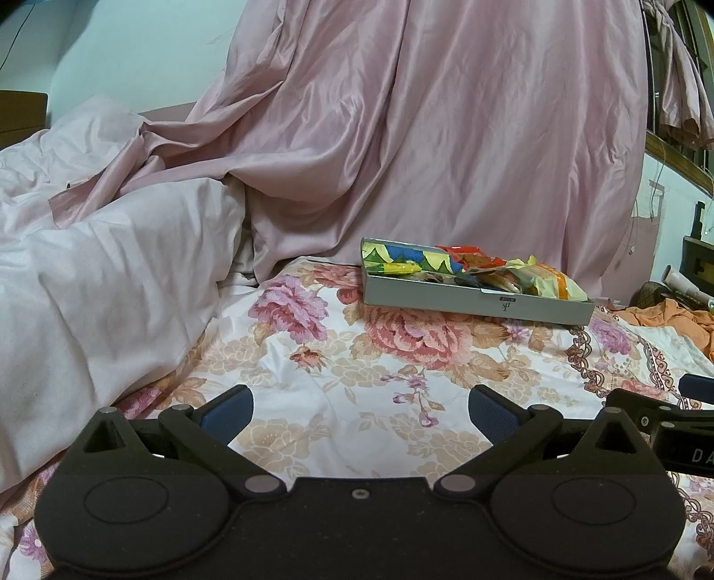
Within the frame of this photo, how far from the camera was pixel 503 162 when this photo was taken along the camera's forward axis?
0.636 metres

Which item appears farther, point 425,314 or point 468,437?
point 425,314

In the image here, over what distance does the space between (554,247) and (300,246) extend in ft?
2.188

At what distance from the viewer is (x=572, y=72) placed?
56.0cm

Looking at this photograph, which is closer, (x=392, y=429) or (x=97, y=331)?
(x=97, y=331)

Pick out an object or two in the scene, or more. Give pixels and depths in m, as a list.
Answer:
- rumpled pale quilt (89, 277): 0.186 m

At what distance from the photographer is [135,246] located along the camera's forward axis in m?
0.241

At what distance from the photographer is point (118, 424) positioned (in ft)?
0.230

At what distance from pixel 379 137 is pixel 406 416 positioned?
0.501 metres

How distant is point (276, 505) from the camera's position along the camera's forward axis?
0.174ft

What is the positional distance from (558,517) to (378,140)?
0.638m

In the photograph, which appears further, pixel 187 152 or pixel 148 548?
pixel 187 152

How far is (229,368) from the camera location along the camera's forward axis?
34.9cm

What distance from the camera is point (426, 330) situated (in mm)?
438

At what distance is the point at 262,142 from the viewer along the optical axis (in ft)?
1.803

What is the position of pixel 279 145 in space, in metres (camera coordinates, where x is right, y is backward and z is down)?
(-0.150, -0.548, -0.299)

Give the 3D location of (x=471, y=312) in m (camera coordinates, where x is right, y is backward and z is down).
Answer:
(0.138, -0.404, 0.005)

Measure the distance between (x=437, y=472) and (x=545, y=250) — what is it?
731mm
